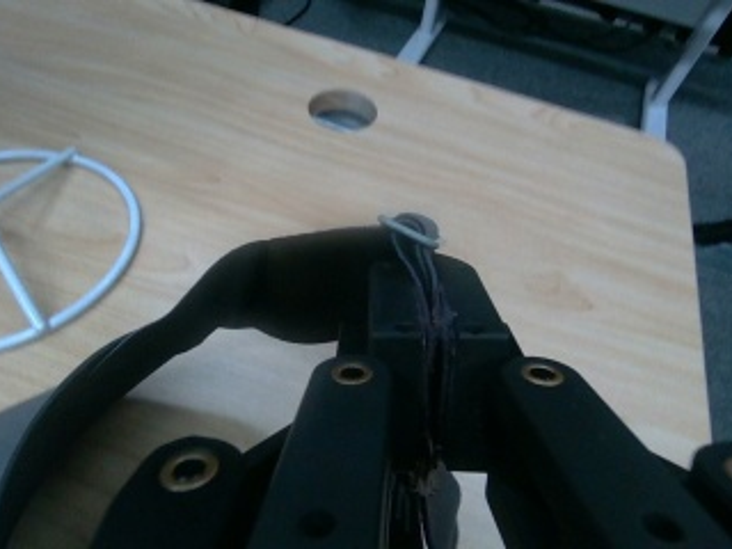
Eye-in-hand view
### Point [554, 424] or point [46, 200]: which one is nearer the camera? Tell me briefly.
Looks like point [554, 424].

### Which is closer: point [163, 97], point [705, 83]? Tell me briefly.
Point [163, 97], by the look of it.

### Range to point [117, 24]? Answer in a sentence.
Point [117, 24] sits about 39.4 centimeters away.

### Tell me the distance from the viewpoint to point [110, 67]. Answer in a sentence.
It's 35.9 centimeters away.

### How far off is point [62, 158] from whoever took this picture? Answer in a sentence.
The camera is 28.9 centimeters from point [62, 158].

### In three-dimensional space, how far apart are point [110, 67] and point [554, 424]? Tell me briefly.
Somewhere around 40.1 centimeters.

